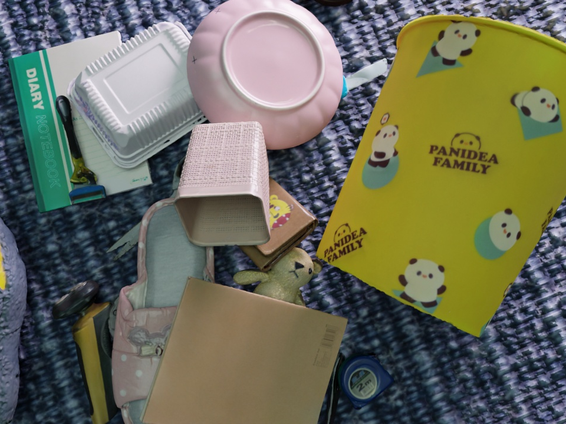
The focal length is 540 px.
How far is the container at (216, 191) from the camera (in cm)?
58.6
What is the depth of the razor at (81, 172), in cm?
66.6
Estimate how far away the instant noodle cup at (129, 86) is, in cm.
65.4
